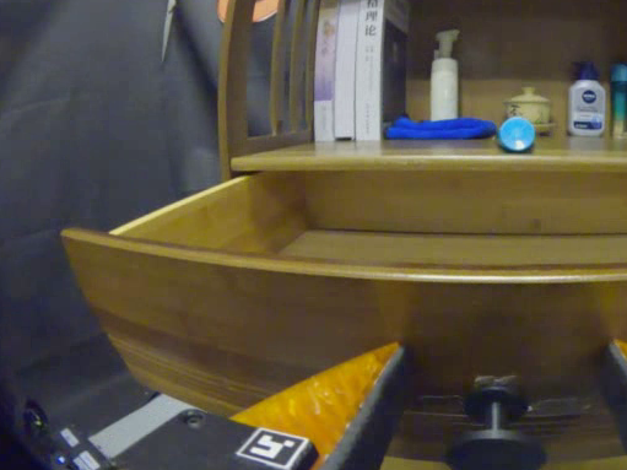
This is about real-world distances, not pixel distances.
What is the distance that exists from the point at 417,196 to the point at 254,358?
0.308 meters

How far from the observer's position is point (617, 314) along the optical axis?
106 millimetres

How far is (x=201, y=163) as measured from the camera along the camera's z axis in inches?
44.69

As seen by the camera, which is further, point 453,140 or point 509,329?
point 453,140

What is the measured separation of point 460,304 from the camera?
129 mm

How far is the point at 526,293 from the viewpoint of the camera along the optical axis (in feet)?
0.385

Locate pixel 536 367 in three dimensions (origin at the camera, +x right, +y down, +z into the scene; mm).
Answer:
(79, 62, 128)

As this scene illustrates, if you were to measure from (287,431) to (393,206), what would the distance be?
379 millimetres

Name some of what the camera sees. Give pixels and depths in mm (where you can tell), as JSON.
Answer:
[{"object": "blue cloth", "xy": [438, 130], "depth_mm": 480}, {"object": "countertop", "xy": [490, 156], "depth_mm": 285}, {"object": "teal bottle", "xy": [620, 98], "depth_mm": 440}, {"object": "white pump bottle", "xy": [446, 77], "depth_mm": 540}, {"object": "wooden cabinet", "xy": [502, 55], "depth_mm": 521}, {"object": "dark round knob", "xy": [496, 435]}]

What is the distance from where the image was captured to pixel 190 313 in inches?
7.81

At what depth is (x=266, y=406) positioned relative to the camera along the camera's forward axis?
0.115 metres

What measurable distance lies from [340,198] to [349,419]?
1.271 ft

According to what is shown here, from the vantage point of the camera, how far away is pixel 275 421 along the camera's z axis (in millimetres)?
106

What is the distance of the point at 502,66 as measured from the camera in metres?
0.528

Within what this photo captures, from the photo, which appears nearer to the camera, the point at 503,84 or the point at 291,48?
the point at 291,48

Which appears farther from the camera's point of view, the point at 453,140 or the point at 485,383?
the point at 453,140

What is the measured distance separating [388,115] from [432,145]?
15.8 cm

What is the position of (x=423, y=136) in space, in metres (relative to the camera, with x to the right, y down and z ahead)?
(0.139, -0.146, 0.484)
